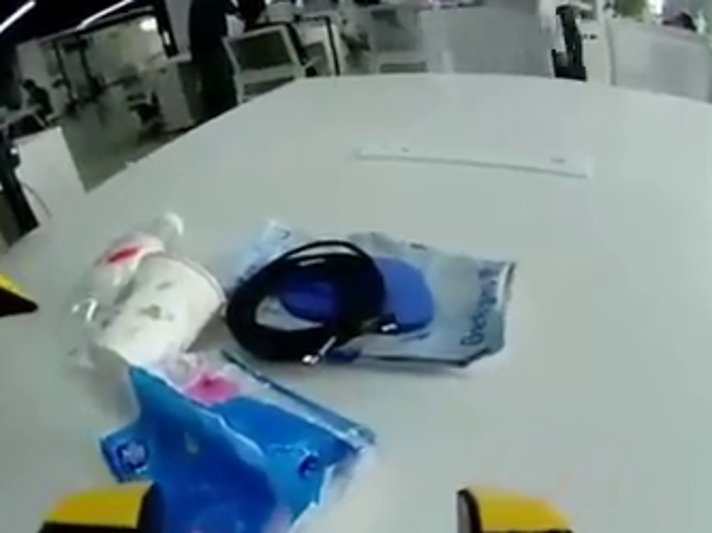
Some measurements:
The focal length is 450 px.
farther from lens, the paper cup at (169, 300) or the blue tissue pack at (242, 454)	the paper cup
the paper cup at (169, 300) grasp width	2.2 inches
depth to the thin white strip at (28, 5)	153.3 inches
